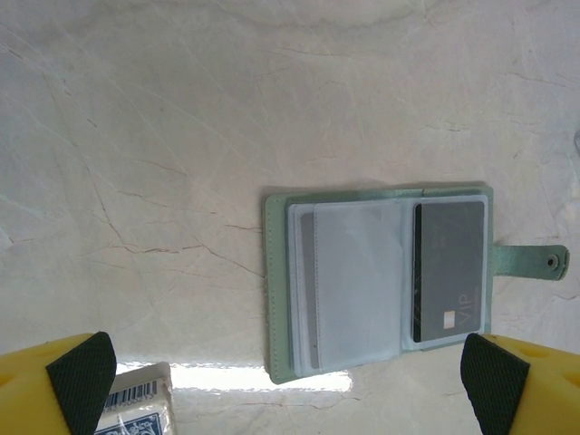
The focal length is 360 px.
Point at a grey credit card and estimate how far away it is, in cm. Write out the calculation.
Location: (448, 253)
Endpoints: (447, 336), (449, 203)
Size in pixels = √((449 − 447)² + (336 − 203)²) = 133 px
Physical size ≈ 8.4 cm
Depth = focal length × physical size / size in pixels = 360 × 8.4 / 133 = 22.7 cm
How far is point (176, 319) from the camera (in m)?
0.180
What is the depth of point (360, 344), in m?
0.204
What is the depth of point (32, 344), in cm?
16.0
